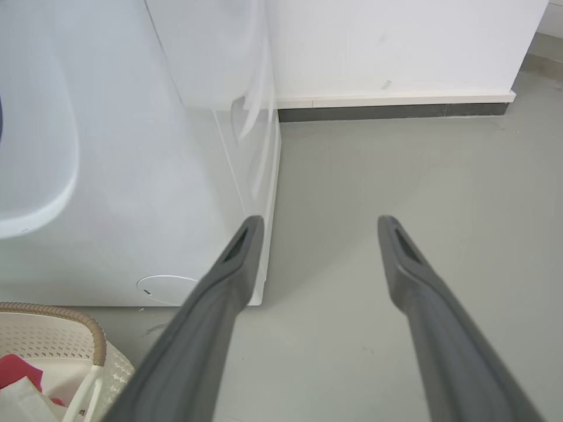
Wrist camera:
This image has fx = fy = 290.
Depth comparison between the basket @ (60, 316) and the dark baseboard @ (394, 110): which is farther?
The dark baseboard
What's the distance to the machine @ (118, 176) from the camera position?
27.0 centimeters
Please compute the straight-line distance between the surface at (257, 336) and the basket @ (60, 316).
26.4 centimeters
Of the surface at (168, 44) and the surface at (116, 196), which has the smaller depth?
The surface at (168, 44)
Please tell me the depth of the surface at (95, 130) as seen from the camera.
23.3 centimeters
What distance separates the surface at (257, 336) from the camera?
47.9 centimeters
